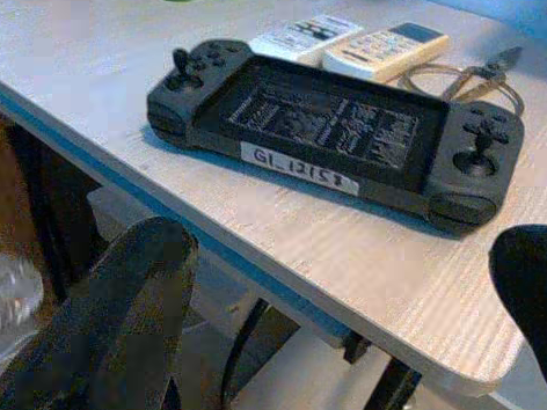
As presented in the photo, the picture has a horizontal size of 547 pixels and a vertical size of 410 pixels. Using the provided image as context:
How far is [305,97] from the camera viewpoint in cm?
27.8

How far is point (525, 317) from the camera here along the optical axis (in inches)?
3.43

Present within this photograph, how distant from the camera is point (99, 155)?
11.47 inches

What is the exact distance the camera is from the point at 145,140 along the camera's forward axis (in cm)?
29.3

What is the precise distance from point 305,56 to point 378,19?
19.0 cm

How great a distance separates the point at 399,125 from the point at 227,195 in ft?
0.34

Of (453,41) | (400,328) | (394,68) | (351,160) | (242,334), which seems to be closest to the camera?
(400,328)

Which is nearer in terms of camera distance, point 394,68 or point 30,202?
point 394,68

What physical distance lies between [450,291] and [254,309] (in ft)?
1.67

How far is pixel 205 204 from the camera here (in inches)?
9.89

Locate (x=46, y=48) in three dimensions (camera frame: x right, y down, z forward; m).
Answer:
(-0.179, -0.125, 0.387)

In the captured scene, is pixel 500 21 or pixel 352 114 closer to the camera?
pixel 352 114

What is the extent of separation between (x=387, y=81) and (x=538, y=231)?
11.86 inches

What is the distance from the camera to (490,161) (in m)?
0.23

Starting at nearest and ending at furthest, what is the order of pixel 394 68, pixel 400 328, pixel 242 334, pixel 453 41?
1. pixel 400 328
2. pixel 394 68
3. pixel 453 41
4. pixel 242 334

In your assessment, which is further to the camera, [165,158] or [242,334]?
[242,334]

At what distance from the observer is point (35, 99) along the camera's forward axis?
32.5 centimetres

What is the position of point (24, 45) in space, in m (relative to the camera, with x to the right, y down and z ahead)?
(-0.197, -0.127, 0.389)

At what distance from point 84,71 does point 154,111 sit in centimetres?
12.8

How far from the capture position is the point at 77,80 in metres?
0.35

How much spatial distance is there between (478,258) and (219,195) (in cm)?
13.9

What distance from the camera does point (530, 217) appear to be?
258 millimetres

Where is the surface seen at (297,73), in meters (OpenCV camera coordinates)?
(0.015, -0.083, 0.295)
